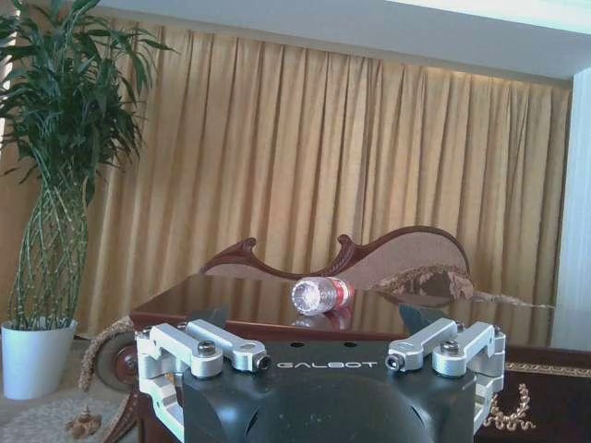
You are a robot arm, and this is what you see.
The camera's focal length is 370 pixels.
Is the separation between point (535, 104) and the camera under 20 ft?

yes

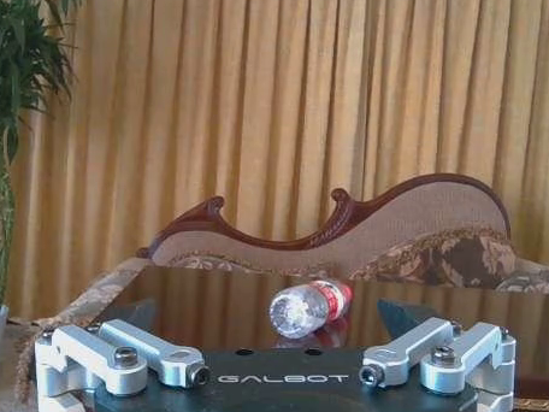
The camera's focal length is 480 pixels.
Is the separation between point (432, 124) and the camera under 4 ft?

no

